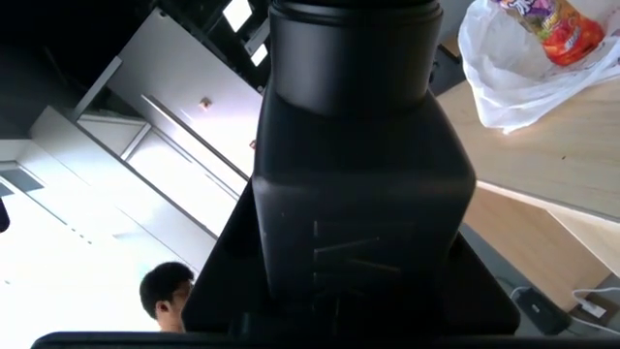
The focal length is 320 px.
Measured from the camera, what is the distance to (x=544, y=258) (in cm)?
112.7

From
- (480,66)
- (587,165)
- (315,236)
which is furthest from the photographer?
(480,66)

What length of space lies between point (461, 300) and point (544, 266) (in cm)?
137.0

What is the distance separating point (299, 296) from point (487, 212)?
1.19 metres

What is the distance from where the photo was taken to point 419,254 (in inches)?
2.41

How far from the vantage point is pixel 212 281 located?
2.90 inches

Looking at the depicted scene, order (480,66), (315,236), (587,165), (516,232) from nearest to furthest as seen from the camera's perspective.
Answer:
(315,236), (587,165), (480,66), (516,232)

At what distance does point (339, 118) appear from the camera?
0.06 m

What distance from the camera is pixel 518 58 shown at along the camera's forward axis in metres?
0.52

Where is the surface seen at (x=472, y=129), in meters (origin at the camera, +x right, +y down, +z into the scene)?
(0.310, -0.088, 0.597)

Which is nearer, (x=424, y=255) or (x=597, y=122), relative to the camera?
(x=424, y=255)

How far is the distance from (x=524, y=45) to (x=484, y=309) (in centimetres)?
59.9

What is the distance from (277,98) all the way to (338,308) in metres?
0.05

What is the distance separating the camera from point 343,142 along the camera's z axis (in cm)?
5.6

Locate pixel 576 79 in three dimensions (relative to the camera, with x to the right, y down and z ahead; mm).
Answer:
(316, -113, 368)

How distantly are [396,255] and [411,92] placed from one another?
1.24 inches

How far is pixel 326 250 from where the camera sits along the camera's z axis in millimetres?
60

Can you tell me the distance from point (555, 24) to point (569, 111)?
0.14m

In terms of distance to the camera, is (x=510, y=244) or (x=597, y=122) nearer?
(x=597, y=122)

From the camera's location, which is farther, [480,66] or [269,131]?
[480,66]

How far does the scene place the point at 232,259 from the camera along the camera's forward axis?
78 millimetres

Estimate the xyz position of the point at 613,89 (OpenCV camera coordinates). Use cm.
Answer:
(33.8, -9.6, 34.7)

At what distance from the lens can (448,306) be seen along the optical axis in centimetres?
6.8
